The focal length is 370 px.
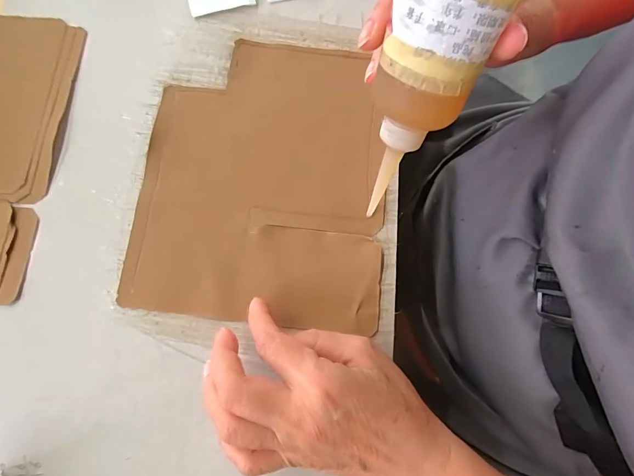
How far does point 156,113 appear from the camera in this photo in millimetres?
310

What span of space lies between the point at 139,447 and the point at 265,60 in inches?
12.29

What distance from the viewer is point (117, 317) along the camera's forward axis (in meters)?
0.264

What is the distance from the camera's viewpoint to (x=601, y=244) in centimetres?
18.4

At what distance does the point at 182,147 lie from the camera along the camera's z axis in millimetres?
293

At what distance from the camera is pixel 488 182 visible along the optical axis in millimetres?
285

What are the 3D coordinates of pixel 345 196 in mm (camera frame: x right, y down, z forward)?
(22, -33, 293)

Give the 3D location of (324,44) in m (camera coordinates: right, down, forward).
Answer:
(0.007, -0.173, 0.331)

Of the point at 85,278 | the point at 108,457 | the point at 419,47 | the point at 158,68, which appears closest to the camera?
the point at 419,47

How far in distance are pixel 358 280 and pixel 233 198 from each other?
0.379 feet

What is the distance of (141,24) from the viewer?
32.9 cm

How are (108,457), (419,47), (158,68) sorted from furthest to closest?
(158,68) > (108,457) > (419,47)

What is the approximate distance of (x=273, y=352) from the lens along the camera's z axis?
214 mm

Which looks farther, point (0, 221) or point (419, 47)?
point (0, 221)

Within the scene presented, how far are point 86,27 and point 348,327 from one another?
34.5 cm

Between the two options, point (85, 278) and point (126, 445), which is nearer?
point (126, 445)

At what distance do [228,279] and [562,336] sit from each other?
0.222 m

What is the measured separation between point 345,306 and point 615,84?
20.0 cm

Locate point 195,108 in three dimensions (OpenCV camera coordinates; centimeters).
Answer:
(-10.1, -10.8, 30.9)

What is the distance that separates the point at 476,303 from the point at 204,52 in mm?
308

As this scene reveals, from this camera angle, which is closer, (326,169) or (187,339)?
(187,339)

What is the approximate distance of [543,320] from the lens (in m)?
0.242

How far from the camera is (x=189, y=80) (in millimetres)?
319
